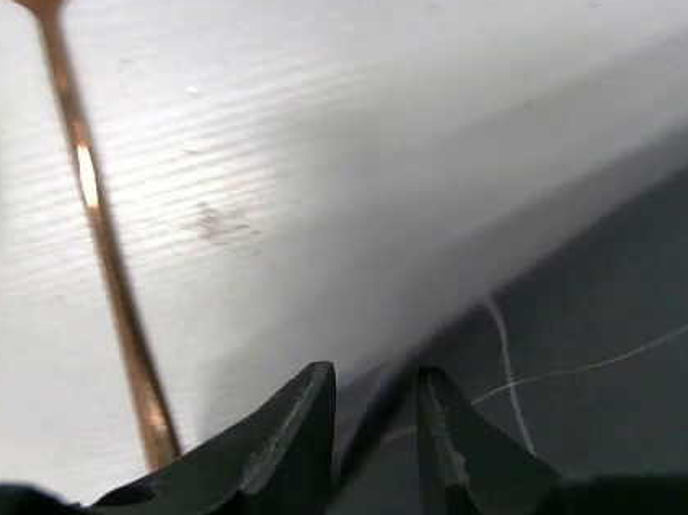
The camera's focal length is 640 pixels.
Input: Please report the distance between the lens and the point at (263, 4). Measure in millimeters. No need to be exact. Just the number.
Output: 199
Input: Please report the distance between the lens and the point at (388, 31). Measure in millimeters. No need to be exact. Just the number.
Output: 201
Input: Please report the distance between the lens and the point at (194, 98). Measure in millimeters. No need to be exact. Just the number.
Output: 202
Input: Please report the distance between the lens and the point at (615, 439). Measure in millimeters. No need to be exact. Just the number.
Output: 211
Input: Please report the distance between the lens and the point at (649, 419). Measure in millimeters. No need to be exact. Just the number.
Output: 209
